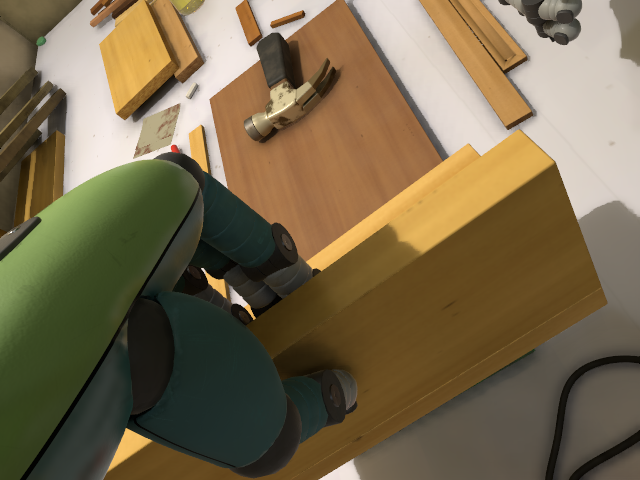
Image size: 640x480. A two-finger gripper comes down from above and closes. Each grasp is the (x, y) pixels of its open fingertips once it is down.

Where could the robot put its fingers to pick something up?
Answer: [[268, 92], [341, 63]]

